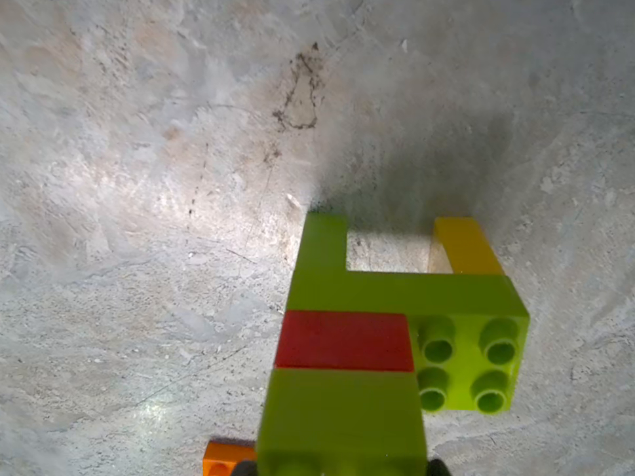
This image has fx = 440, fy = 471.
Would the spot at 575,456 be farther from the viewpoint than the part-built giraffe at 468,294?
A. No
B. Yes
B.
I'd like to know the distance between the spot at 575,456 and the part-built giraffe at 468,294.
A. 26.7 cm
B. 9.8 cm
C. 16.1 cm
C.
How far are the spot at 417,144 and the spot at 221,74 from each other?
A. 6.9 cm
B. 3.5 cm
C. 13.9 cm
A.
